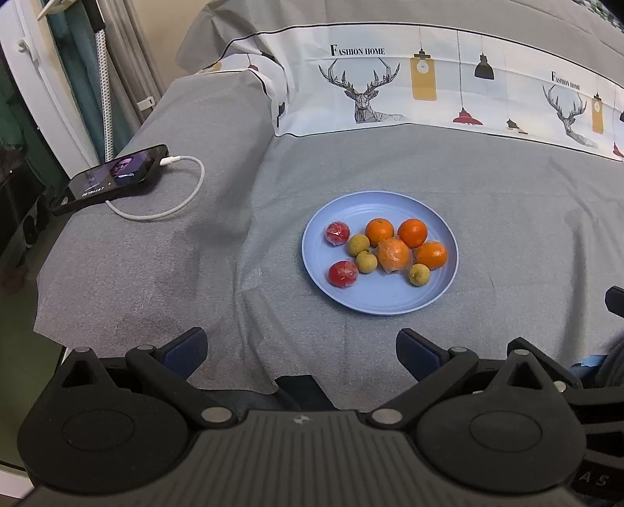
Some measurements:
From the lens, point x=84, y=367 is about 0.073 m away.
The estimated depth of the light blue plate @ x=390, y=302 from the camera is 0.323 m.
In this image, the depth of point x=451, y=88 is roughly 0.547 m.
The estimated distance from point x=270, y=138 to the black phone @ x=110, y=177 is 0.338 m.
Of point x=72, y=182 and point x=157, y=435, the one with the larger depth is point x=72, y=182.
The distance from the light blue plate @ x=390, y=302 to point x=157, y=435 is 0.305 m.
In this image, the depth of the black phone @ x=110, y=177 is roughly 0.263 m.
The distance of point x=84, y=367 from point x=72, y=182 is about 0.336 m.
